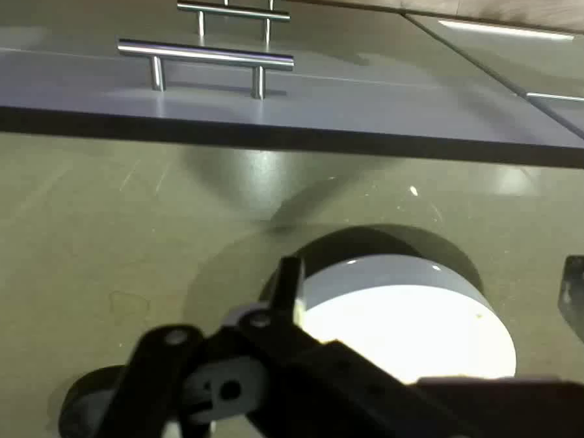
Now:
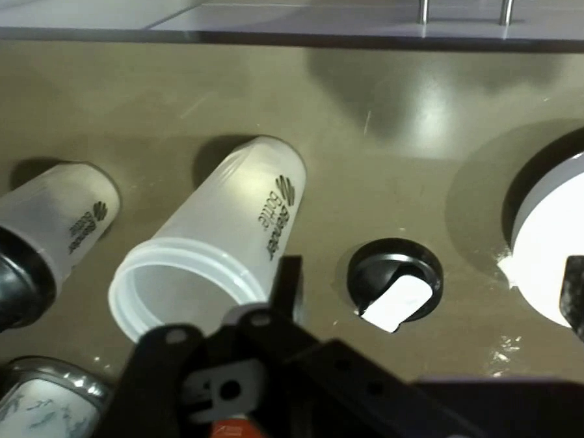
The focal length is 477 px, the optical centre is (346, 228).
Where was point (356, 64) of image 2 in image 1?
[17, 149]
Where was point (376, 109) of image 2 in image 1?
[63, 209]
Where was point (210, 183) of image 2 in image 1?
out of view
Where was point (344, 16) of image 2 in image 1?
[55, 69]
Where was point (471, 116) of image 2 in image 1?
[199, 218]
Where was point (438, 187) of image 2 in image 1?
[171, 303]
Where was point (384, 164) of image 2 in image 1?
[89, 278]
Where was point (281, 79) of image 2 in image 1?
out of view
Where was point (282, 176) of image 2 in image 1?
out of view
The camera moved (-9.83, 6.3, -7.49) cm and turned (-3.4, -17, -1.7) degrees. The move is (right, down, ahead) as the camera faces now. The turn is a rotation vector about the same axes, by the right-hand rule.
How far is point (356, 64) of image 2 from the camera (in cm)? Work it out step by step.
Match in image 1: (17, 149)
Lens distortion: small
With the camera's turn undone = (17, 149) rotated by (3.4, 17, 1.7) degrees = (195, 126)
Parallax in x = 195 - 356 = -161 px
Pixels from centre = 195 - 346 = -151 px
Depth = (focal length * move right - pixels from centre * move ahead) / parallax = (477 * (-9.83) - (-151) * (-7.49)) / (-161) = (-4688.91 - 1130.99) / (-161) = -5819.9 / (-161) = 36.1 cm
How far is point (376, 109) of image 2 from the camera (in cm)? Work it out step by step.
Match in image 1: (63, 209)
Lens distortion: small
With the camera's turn undone = (63, 209) rotated by (3.4, 17, 1.7) degrees = (230, 179)
Parallax in x = 230 - 376 = -146 px
Pixels from centre = 230 - 346 = -116 px
Depth = (focal length * move right - pixels from centre * move ahead) / parallax = (477 * (-9.83) - (-116) * (-7.49)) / (-146) = (-4688.91 - 868.84) / (-146) = -5557.75 / (-146) = 38.1 cm
